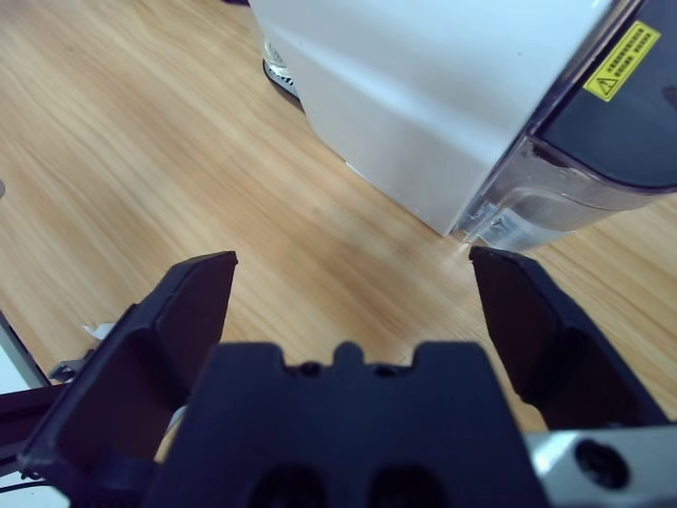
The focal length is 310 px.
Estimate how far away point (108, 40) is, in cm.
39.2
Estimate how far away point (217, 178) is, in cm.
34.0
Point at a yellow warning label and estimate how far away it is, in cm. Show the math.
Position in the image: (636, 44)
Edge pixels: (612, 52), (634, 70)
Size in the image = sqrt((634 - 612)**2 + (70 - 52)**2) = 28 px
True size ~ 1.2 cm
Distance = focal length * true size / size in the image = 310 * 1.2 / 28 = 13.3 cm
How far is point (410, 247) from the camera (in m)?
0.30
